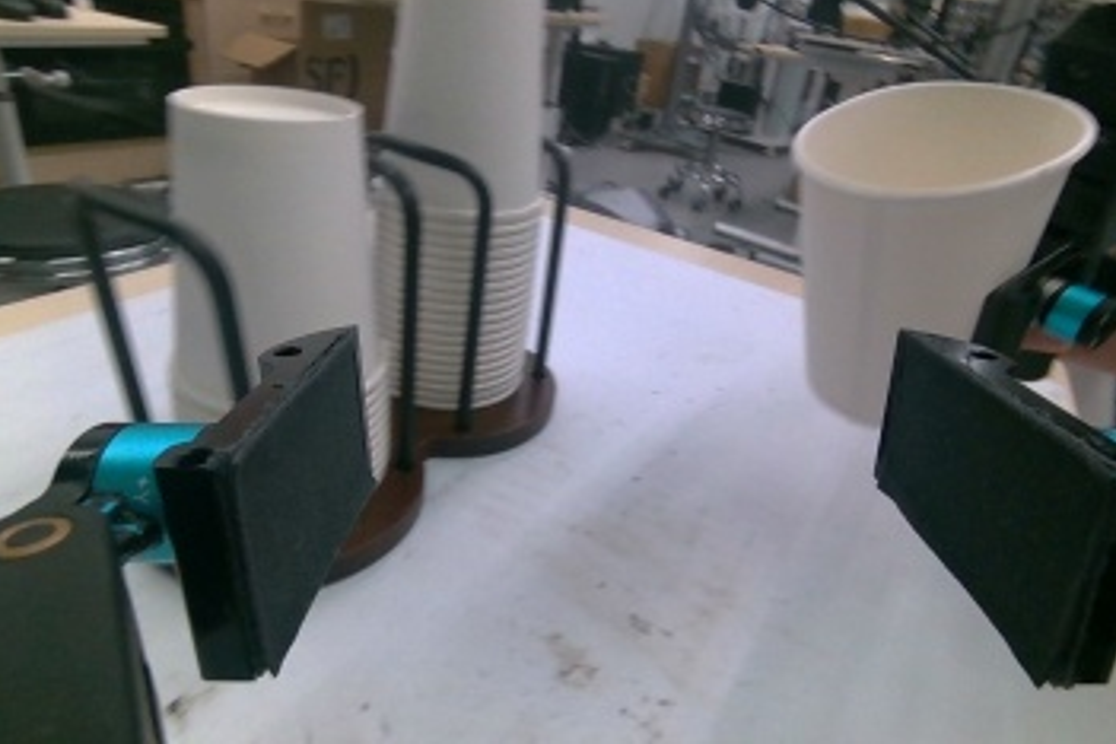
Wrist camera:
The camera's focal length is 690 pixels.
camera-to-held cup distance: 18.1 centimetres.
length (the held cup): 10.3 centimetres.
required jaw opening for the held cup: 6.4 centimetres.
